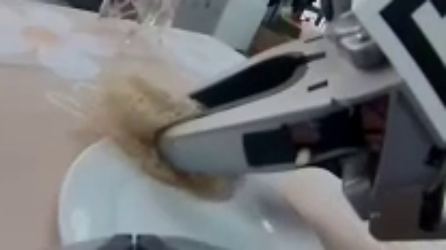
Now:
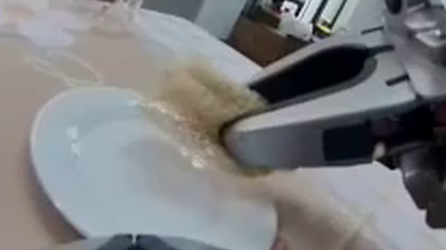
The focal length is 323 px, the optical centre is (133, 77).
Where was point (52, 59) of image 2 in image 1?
[78, 93]
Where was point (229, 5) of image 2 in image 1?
[248, 15]
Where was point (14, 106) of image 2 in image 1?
[38, 159]
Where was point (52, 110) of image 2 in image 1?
[83, 168]
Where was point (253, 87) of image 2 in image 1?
moved
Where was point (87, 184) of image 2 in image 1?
out of view
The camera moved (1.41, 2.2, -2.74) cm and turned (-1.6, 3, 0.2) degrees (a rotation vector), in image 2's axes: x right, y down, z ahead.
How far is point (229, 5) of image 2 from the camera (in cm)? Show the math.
Same point in image 1: (248, 15)
Lens distortion: small
With the camera's turn undone = (248, 15) rotated by (1.6, -3, -0.2) degrees = (230, 6)
Shift in x = 230 − 229 = 1 px, too small to triangulate
Estimated depth ≈ 302.4 cm
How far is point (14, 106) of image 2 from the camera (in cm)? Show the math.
Same point in image 1: (38, 159)
Lens distortion: too large to triangulate
Estimated depth ≈ 19.8 cm
